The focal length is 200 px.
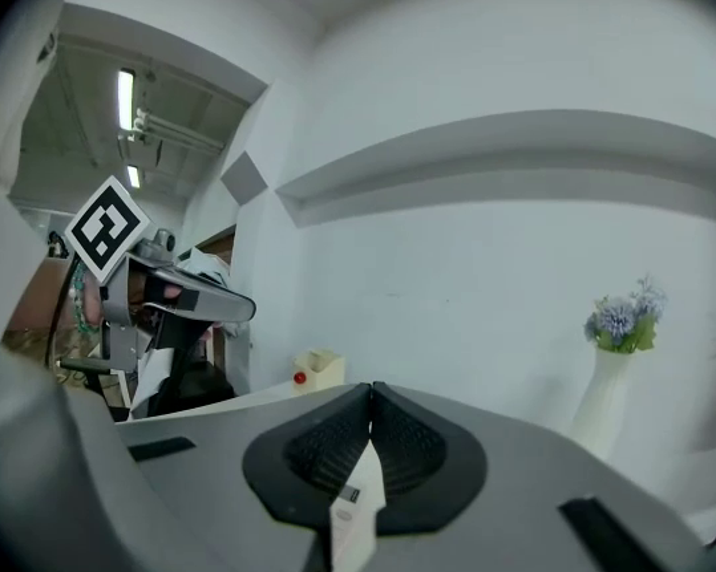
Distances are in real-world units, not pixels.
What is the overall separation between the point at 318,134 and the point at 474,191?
25.76 inches

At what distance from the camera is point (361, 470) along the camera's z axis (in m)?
0.267

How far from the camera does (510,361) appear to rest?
40.7 cm

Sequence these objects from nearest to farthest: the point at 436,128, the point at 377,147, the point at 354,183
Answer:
the point at 436,128, the point at 377,147, the point at 354,183

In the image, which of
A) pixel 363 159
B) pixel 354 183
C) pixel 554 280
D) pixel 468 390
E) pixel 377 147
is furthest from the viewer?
pixel 354 183

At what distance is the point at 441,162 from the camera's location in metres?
0.554

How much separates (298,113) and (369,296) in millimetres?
1034

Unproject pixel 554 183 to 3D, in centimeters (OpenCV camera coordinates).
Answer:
(50.9, -27.4, 35.0)

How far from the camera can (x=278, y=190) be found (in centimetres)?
87.6

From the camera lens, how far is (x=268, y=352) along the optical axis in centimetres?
90.5

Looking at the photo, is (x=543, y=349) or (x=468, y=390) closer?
(x=543, y=349)

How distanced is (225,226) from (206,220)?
90.3 centimetres

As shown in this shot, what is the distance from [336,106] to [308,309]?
88.0 centimetres

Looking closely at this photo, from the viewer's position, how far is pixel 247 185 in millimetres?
918

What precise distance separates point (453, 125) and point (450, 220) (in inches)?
10.30

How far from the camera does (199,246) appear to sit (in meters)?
2.233

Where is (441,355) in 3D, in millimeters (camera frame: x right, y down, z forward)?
(235, 198, 522)

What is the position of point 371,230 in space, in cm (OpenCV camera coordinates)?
(4.6, -20.2, 70.7)

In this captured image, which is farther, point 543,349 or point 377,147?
point 377,147

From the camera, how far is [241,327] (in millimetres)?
705

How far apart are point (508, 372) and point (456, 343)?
15.9 cm

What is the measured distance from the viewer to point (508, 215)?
0.433m
